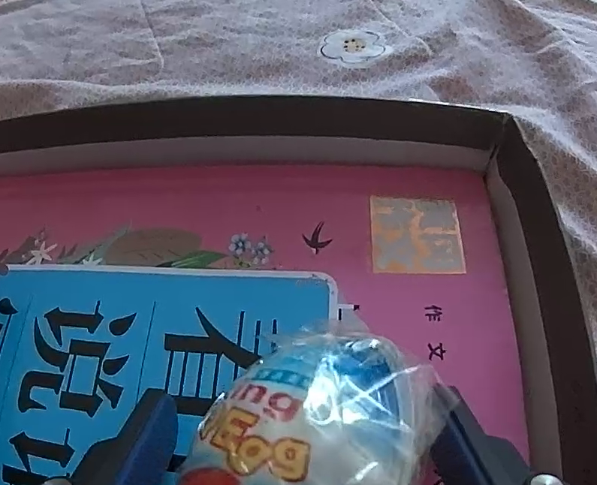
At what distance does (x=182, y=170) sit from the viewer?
178mm

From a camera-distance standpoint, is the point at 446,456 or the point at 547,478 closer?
the point at 547,478

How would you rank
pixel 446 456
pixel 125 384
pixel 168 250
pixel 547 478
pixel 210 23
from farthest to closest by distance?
pixel 210 23 > pixel 168 250 > pixel 125 384 > pixel 446 456 > pixel 547 478

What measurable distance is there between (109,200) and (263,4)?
15.2cm

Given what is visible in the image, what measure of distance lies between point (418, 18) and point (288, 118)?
12.6cm

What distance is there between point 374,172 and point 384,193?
0.010m

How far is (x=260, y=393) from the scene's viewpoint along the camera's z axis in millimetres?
86

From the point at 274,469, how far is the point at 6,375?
0.115m

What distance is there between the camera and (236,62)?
0.703 feet

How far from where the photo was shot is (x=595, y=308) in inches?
5.48

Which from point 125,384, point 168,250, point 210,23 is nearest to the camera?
point 125,384

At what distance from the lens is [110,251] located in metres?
0.159

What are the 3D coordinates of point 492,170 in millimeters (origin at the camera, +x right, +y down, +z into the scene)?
(73, -28, 162)

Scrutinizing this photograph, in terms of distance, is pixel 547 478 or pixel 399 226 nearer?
pixel 547 478

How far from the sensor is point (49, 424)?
123 mm

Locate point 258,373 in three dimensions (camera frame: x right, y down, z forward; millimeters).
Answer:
(-8, 27, 92)

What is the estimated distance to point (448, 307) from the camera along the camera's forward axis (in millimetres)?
141

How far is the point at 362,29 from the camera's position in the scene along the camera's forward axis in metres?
0.225

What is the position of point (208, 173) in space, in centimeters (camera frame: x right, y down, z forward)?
(-3.5, -2.7, 17.6)

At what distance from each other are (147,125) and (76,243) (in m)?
0.053

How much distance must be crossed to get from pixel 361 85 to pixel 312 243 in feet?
0.284

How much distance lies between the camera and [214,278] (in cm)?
15.1

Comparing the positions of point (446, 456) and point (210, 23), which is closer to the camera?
point (446, 456)
